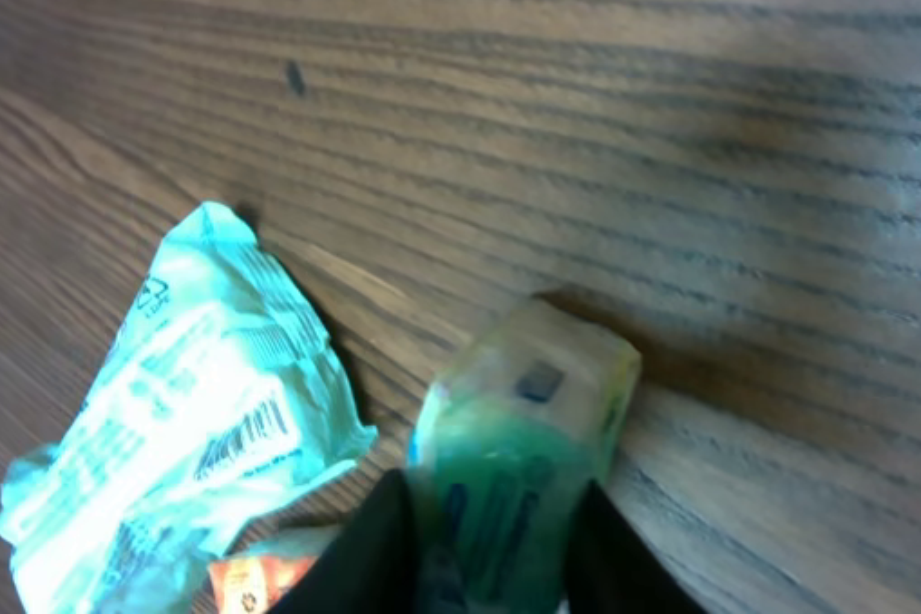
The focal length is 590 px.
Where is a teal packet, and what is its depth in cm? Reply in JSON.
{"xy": [529, 397], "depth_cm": 8.6}
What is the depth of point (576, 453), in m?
0.083
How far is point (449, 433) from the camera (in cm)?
8.2
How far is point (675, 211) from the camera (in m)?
0.111
